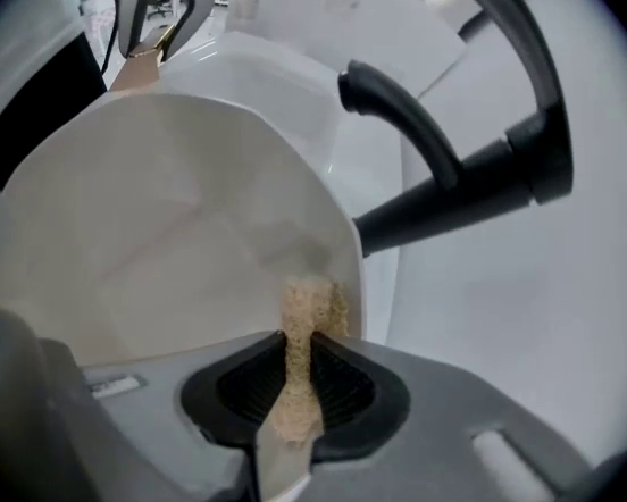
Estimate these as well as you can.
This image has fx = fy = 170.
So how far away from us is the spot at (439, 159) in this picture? 7.5 centimetres, roughly.
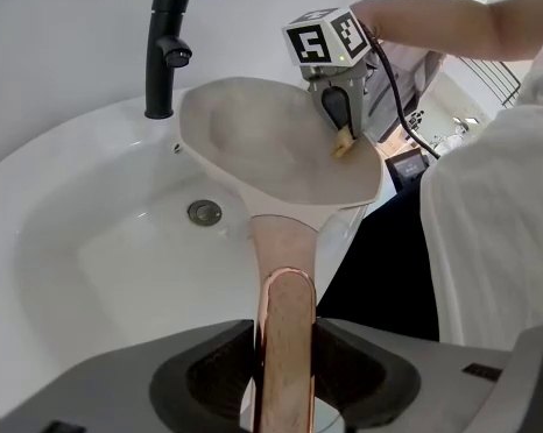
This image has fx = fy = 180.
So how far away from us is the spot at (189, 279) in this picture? 23.8 centimetres, roughly.
